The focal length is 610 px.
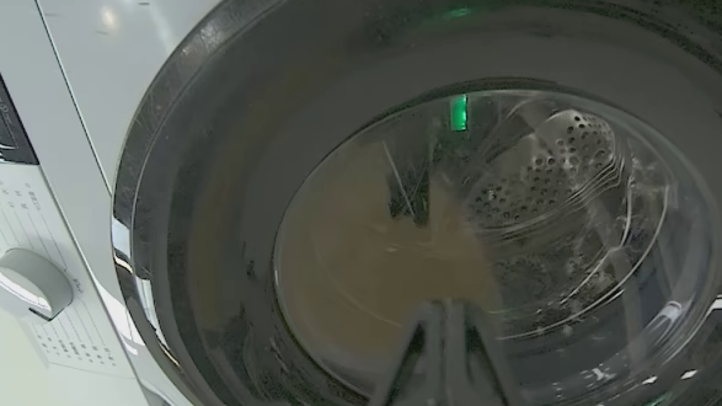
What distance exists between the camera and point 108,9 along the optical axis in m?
0.36

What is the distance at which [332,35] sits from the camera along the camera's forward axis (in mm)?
309

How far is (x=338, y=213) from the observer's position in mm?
416

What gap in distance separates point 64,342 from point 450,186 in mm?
349

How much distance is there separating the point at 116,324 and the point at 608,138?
0.40 meters

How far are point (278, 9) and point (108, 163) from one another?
0.609 ft

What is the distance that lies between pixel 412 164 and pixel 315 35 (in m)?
0.12

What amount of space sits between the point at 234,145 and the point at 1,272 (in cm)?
26.2

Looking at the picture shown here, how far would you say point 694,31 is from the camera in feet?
0.95

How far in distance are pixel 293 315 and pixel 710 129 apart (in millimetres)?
298

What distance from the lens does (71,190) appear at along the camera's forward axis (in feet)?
1.48

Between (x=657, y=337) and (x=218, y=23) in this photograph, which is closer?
(x=218, y=23)

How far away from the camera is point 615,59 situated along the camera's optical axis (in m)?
0.30

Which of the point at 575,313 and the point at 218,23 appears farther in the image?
the point at 575,313

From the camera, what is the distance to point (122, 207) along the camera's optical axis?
37.9cm

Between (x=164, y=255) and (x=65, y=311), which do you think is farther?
(x=65, y=311)

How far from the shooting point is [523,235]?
442 mm

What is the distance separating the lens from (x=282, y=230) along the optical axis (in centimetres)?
38.9

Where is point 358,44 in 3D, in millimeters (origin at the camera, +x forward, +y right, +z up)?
(313, -1, 76)

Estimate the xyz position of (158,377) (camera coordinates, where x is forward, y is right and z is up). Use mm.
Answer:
(522, -172, -148)

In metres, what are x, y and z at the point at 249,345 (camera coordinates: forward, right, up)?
(0.432, -0.079, -0.101)
